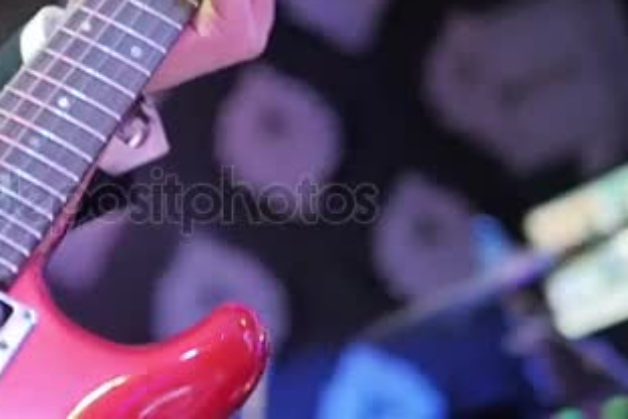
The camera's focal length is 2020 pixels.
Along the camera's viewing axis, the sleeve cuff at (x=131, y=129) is 99 centimeters out.
